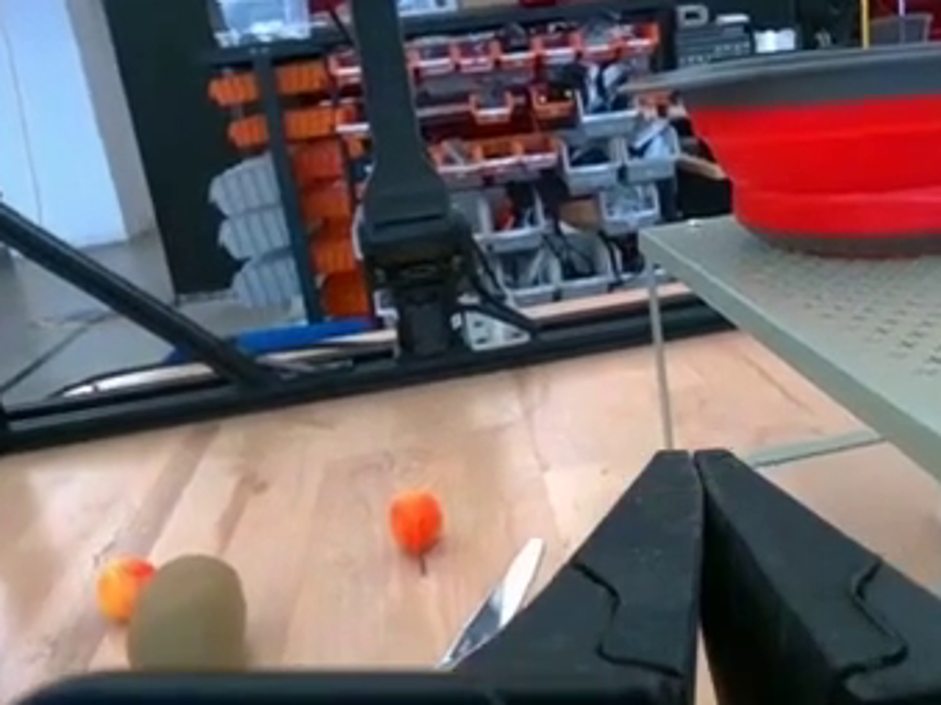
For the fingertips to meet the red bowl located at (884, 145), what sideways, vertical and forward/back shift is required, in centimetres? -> Right: 9.6 cm; up: 0.2 cm; forward: 24.8 cm
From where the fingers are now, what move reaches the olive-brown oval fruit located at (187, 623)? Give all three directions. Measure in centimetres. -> Left: 18.9 cm; down: 19.5 cm; forward: 21.6 cm
